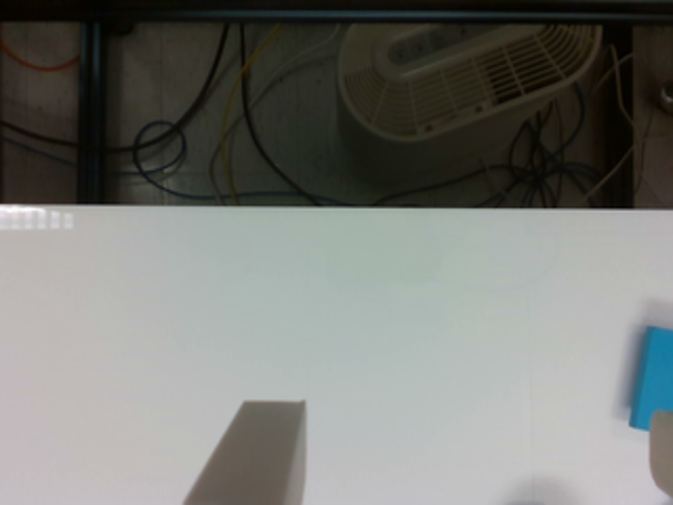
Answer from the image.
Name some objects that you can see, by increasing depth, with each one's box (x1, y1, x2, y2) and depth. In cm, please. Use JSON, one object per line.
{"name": "blue cable", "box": [564, 162, 601, 179], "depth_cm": 141.3}
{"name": "black cable", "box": [530, 103, 555, 208], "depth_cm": 141.3}
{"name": "black cable", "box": [496, 105, 553, 208], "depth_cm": 141.5}
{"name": "black cable", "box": [240, 23, 322, 206], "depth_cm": 142.3}
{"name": "blue cable", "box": [132, 122, 353, 206], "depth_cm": 142.9}
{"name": "black cable", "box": [0, 23, 229, 154], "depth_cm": 143.5}

